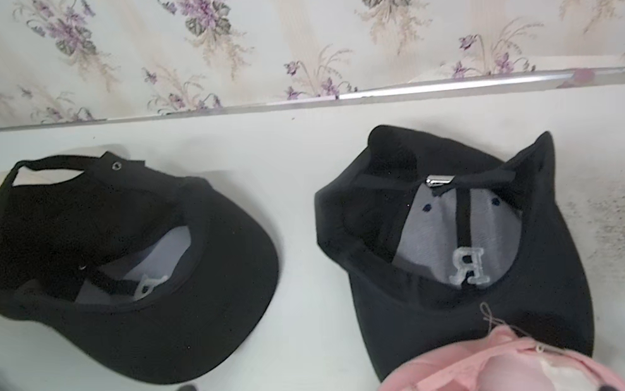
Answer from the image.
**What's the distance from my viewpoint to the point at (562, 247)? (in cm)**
The camera is 26.9 cm from the point at (562, 247).

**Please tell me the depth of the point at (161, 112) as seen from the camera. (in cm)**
70.5 cm.

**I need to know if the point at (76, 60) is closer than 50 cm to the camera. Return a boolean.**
False

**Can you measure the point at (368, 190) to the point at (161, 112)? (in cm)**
It comes to 44.1 cm.

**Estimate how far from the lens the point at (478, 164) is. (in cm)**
Its depth is about 36.9 cm.

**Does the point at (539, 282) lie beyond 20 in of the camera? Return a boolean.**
False

